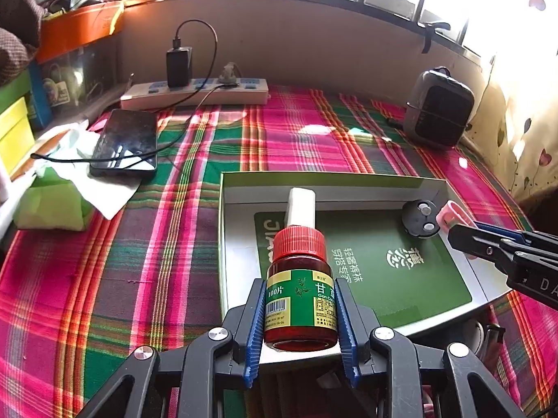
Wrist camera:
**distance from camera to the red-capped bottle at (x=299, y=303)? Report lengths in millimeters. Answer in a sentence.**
Measured from the camera, the red-capped bottle at (x=299, y=303) is 95 millimeters away.

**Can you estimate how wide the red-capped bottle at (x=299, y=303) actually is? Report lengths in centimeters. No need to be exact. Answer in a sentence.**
In reality, the red-capped bottle at (x=299, y=303) is 3 centimeters wide.

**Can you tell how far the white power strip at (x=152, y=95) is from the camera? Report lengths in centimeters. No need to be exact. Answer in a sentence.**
The distance between the lens and the white power strip at (x=152, y=95) is 32 centimeters.

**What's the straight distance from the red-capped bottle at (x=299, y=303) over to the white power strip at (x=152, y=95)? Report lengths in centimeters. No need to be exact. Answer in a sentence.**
Going straight from the red-capped bottle at (x=299, y=303) to the white power strip at (x=152, y=95) covers 40 centimeters.

